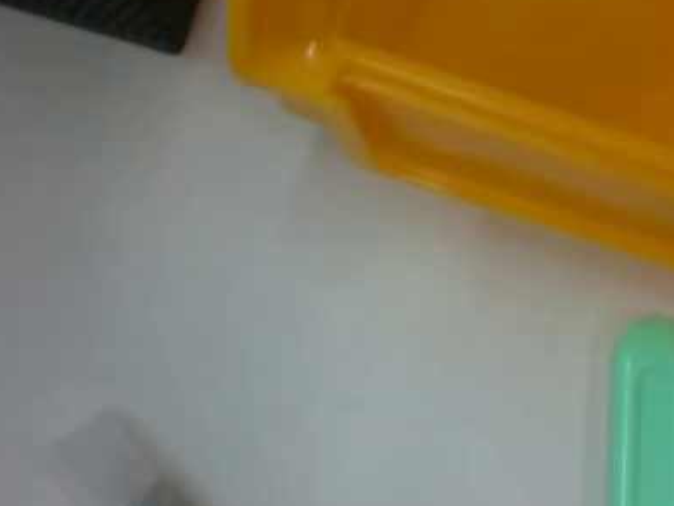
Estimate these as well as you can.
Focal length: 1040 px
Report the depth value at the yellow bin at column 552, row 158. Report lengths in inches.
Roughly 5.7 inches
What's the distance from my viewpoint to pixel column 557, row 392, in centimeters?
Roughly 19.2 centimeters
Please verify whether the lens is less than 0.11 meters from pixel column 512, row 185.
Nope
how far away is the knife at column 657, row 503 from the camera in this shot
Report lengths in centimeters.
Roughly 18.5 centimeters
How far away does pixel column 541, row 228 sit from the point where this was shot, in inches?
Roughly 7.7 inches
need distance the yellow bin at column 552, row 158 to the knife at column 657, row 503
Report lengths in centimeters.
Roughly 7.6 centimeters
